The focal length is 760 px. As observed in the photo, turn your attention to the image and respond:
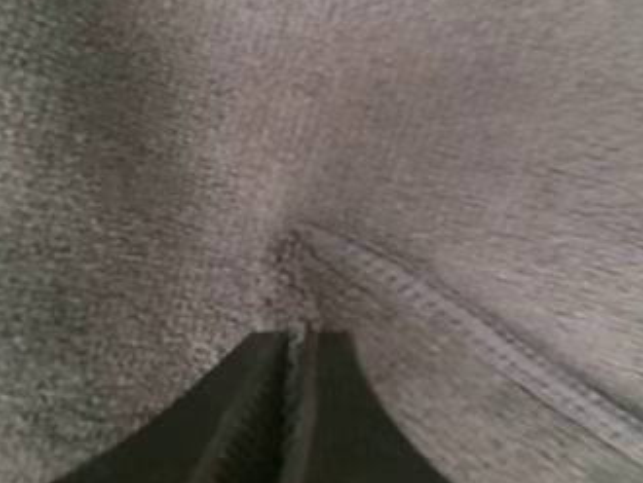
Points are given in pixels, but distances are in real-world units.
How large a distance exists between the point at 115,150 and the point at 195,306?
32 millimetres

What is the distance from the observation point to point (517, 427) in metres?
0.137

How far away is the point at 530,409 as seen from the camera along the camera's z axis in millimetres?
136

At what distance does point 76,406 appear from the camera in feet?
0.446

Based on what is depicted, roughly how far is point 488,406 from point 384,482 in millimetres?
68

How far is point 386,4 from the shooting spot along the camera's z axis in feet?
0.426

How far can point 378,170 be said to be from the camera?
5.33 inches

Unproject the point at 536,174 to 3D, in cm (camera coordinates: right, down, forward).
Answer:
(3.8, -1.2, 12.9)

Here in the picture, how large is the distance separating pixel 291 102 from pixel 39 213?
0.047 m

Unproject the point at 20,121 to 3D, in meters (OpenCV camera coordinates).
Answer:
(-0.050, -0.020, 0.128)

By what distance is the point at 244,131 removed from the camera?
139 mm

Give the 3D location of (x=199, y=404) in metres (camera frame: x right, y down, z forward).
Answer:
(-0.015, 0.020, 0.095)

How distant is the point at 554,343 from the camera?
0.134 meters

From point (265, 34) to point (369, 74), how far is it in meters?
0.020

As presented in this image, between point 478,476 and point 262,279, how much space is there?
53 millimetres

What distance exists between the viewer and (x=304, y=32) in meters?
0.133

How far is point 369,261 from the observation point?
0.453ft

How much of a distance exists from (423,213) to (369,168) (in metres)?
0.013
